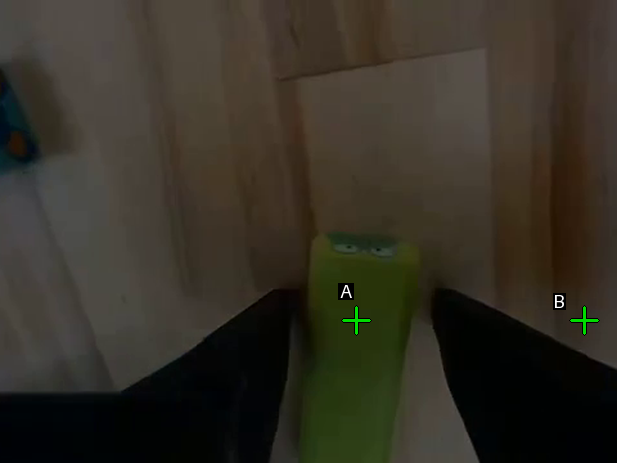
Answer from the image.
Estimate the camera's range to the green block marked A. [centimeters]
About 9.1cm.

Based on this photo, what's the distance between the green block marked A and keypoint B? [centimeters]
Roughly 5.6cm.

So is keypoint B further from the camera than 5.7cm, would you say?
Yes.

